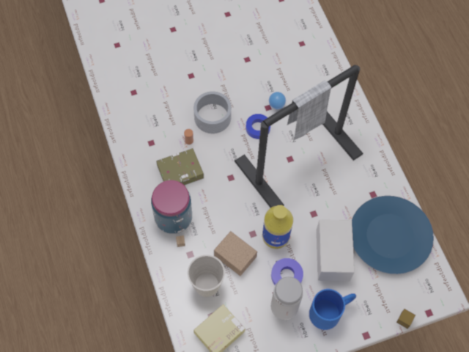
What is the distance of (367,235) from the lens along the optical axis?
174.7cm

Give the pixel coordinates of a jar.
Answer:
[171, 207]

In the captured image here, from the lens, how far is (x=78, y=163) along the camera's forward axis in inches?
109.42

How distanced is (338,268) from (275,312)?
0.539 ft

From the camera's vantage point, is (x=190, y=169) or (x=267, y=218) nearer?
(x=267, y=218)

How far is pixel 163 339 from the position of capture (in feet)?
8.229

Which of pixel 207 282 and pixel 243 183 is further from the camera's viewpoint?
pixel 243 183

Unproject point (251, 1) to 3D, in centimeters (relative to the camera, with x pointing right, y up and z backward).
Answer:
(4.6, 46.4, -203.4)

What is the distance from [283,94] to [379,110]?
111.2 cm

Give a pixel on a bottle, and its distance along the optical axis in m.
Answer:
(277, 226), 1.638 m

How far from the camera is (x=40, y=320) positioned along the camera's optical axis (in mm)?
2530

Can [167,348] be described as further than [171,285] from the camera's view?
Yes

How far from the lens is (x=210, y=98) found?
6.139 ft

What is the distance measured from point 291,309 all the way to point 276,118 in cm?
39.8

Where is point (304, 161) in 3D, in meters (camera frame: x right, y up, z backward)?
(0.167, 0.034, -1.831)

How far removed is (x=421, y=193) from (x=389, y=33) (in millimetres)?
699

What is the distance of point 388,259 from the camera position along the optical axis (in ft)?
5.644

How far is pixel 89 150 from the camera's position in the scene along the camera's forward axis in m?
2.803

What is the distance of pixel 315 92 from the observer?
1566 mm
